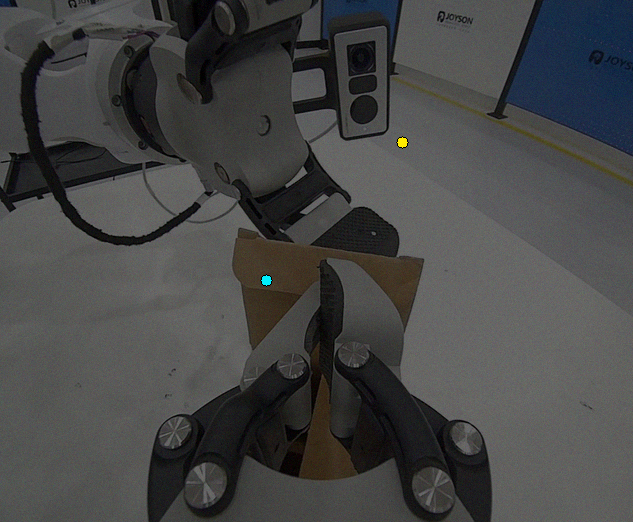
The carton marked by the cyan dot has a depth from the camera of 13.2 cm.
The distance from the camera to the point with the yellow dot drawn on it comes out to 204.4 cm.
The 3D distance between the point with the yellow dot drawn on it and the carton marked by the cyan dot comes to 213.8 cm.
